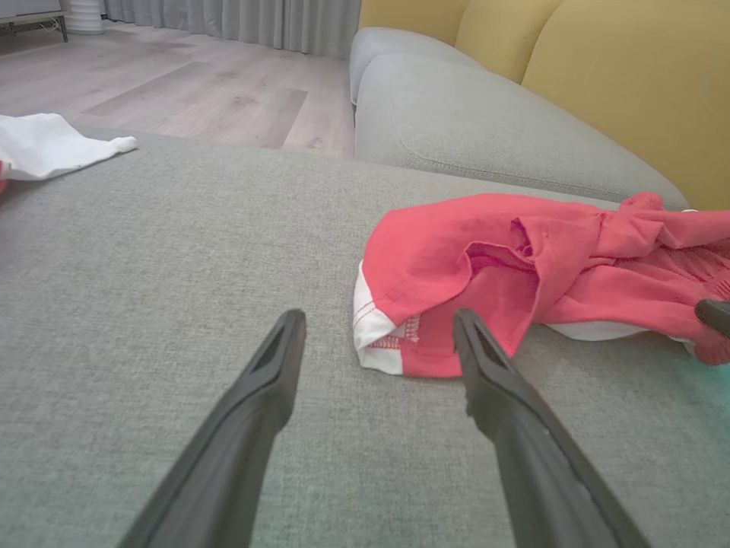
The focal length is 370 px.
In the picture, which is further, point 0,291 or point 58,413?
point 0,291

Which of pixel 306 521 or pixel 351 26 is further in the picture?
pixel 351 26

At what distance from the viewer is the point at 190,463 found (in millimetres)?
61

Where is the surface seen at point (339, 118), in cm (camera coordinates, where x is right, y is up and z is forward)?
(-11.9, 74.1, 181.2)

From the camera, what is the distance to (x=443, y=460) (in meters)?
0.133

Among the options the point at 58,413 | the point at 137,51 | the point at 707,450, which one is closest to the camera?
the point at 58,413

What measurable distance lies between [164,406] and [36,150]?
253mm

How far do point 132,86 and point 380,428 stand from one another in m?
2.077

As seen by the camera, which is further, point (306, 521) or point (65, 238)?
point (65, 238)

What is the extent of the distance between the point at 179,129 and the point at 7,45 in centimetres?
154.7

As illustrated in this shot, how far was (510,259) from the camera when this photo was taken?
182 millimetres

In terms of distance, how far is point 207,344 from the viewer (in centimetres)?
15.7

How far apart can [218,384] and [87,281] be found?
0.295 ft

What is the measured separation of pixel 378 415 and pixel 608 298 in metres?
0.138

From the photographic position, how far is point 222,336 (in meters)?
0.162

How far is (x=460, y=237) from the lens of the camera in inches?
7.17

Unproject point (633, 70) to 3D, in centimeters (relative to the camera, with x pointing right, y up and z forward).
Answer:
(64.0, 48.6, 86.2)

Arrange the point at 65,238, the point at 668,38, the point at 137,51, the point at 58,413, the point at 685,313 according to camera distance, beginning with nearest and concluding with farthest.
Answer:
the point at 58,413 < the point at 685,313 < the point at 65,238 < the point at 668,38 < the point at 137,51

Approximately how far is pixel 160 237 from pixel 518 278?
0.193 metres

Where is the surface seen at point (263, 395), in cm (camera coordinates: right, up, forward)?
(-2.1, -2.5, 7.6)

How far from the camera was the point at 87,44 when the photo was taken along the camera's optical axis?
222.2 centimetres

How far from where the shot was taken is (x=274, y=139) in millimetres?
1431

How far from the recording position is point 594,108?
0.988 metres
